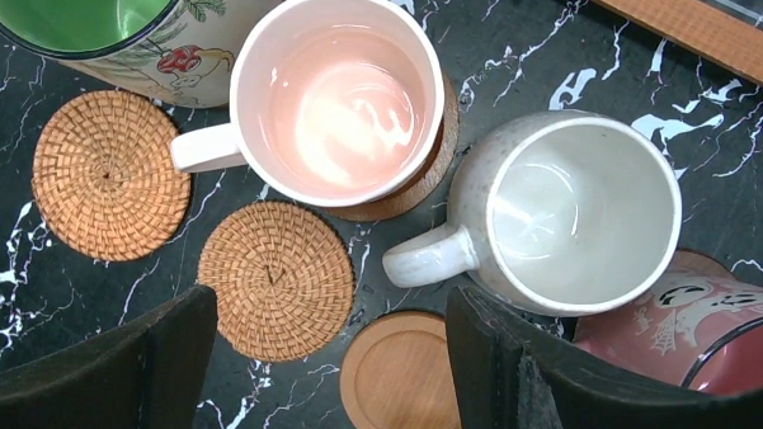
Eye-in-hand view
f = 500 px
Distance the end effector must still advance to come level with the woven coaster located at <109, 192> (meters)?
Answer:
0.142
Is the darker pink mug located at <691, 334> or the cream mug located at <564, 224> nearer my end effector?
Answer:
darker pink mug
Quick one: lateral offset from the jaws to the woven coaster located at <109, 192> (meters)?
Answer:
0.146 left
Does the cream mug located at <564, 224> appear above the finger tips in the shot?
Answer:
yes
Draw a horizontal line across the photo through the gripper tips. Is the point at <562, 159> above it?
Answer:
yes
